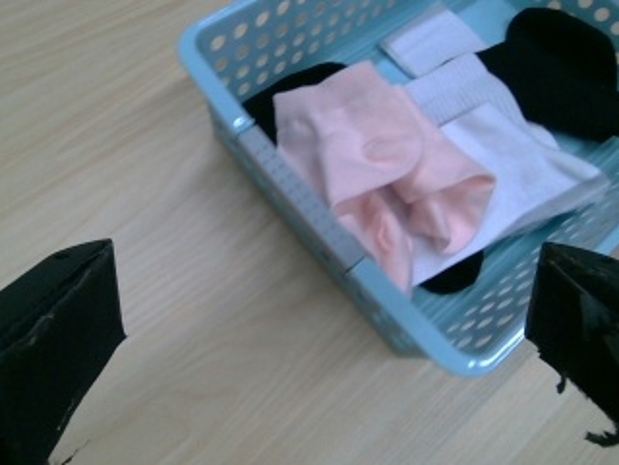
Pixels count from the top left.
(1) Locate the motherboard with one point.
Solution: I don't see any motherboard in this image.
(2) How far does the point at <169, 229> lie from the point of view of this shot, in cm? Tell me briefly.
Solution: 25.8cm, roughly.
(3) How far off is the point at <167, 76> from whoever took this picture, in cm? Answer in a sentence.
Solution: The point at <167, 76> sits about 29.5cm away.
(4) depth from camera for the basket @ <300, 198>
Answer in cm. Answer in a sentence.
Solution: It's roughly 18.5cm from the lens.
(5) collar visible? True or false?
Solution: false
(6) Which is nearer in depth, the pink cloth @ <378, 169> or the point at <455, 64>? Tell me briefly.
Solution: Going with the pink cloth @ <378, 169>.
